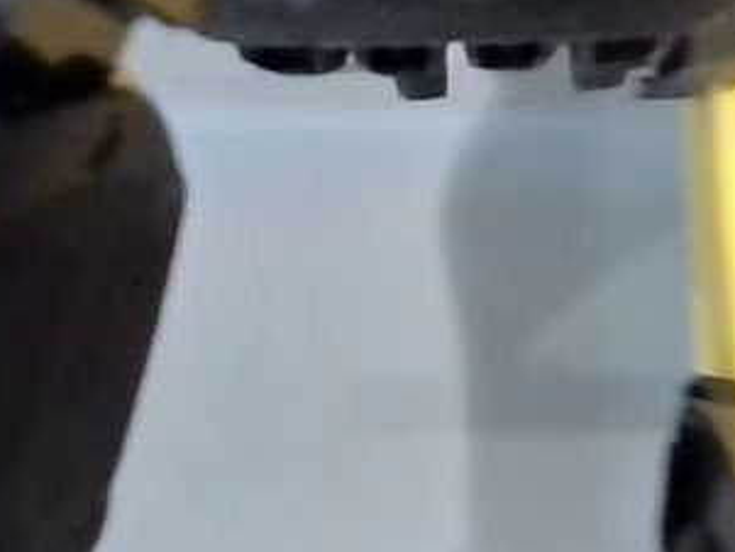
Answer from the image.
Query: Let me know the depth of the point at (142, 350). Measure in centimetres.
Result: about 6.8 centimetres
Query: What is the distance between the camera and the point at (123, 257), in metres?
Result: about 0.060 metres
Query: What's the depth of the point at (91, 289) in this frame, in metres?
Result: about 0.058 metres
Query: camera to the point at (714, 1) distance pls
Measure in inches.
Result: about 3.0 inches
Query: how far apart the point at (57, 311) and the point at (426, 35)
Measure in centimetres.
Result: about 5.7 centimetres
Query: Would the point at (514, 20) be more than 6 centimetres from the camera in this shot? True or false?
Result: true
